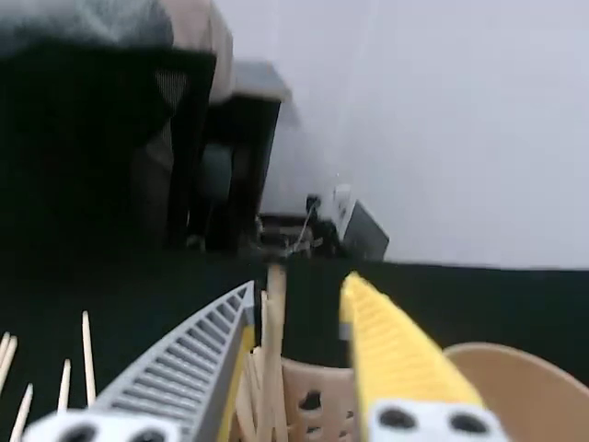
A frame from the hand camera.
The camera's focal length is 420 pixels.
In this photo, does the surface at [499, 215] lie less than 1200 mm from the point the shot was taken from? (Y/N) Y
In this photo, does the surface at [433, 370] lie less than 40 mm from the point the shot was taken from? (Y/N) N
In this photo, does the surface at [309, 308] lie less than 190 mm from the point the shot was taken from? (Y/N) N
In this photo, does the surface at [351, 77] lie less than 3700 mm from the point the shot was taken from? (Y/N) Y
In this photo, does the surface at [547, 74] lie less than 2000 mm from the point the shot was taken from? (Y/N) Y
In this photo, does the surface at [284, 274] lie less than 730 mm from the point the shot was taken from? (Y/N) Y
